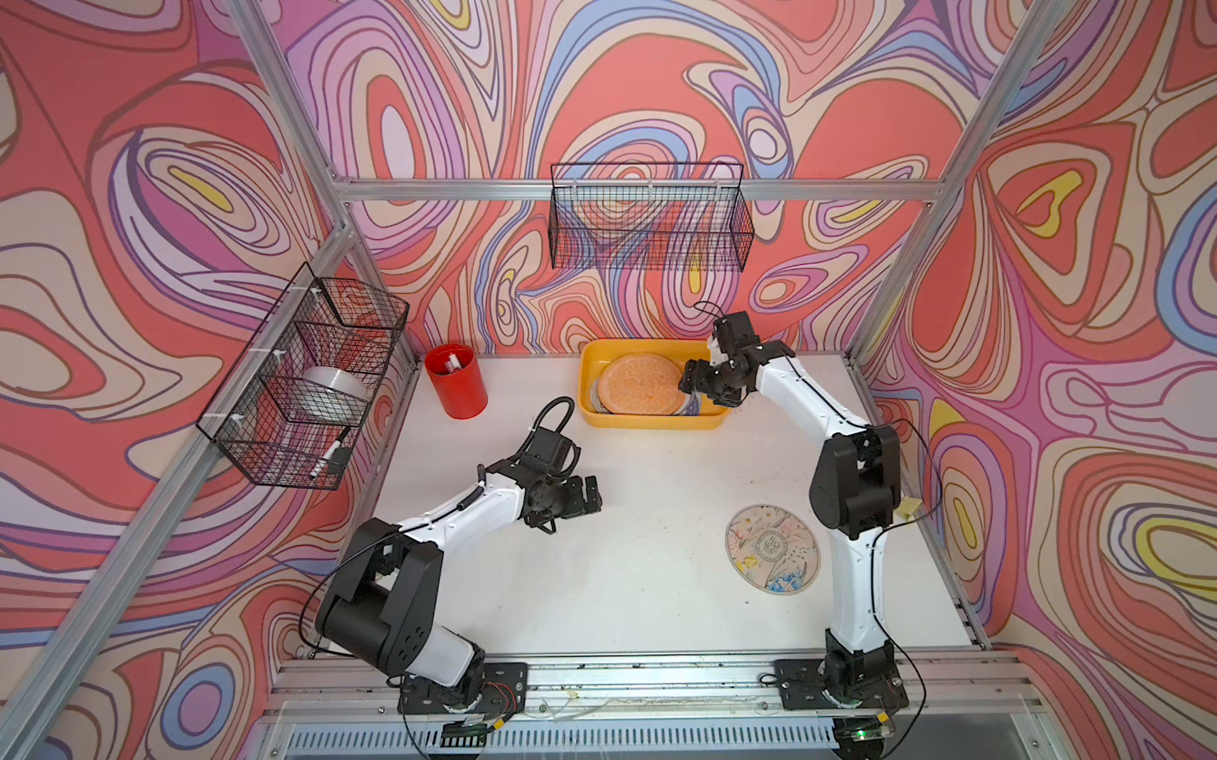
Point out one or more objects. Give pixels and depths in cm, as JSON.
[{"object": "silver tape roll in basket", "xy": [326, 394], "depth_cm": 70.9}, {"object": "beige wave pattern coaster", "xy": [770, 548], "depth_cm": 89.8}, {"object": "red cylindrical cup", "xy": [456, 371], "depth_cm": 102.0}]
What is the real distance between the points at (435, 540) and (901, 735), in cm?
73.7
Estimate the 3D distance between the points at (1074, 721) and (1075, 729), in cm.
1.1
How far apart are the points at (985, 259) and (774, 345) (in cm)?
44.9
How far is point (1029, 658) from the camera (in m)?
0.751
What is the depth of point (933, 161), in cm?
88.8
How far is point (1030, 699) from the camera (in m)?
0.750
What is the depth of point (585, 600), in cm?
84.9
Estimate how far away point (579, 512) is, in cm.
79.5
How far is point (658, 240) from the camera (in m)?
1.035
